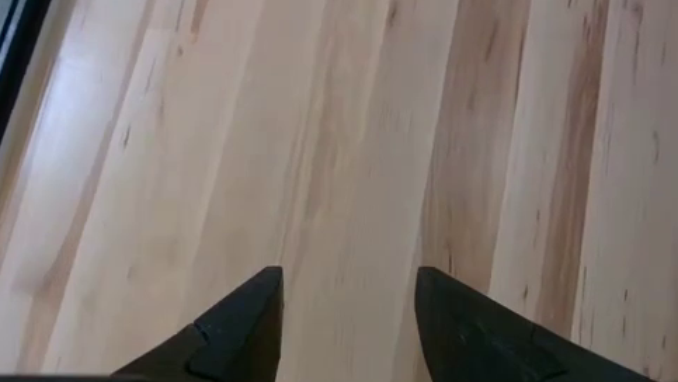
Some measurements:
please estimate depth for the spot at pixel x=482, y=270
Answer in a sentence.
In this image, the depth of the spot at pixel x=482, y=270 is roughly 10.2 inches.
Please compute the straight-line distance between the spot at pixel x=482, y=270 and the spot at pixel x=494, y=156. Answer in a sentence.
The distance of the spot at pixel x=482, y=270 from the spot at pixel x=494, y=156 is about 2.7 inches.
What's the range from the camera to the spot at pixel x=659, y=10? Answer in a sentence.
From the viewpoint of this photo, the spot at pixel x=659, y=10 is 11.1 inches away.
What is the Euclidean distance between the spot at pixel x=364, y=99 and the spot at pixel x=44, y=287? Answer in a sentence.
The Euclidean distance from the spot at pixel x=364, y=99 to the spot at pixel x=44, y=287 measures 9.9 inches.
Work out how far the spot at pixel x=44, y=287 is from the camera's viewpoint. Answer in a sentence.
In camera coordinates, the spot at pixel x=44, y=287 has a depth of 11.7 inches.
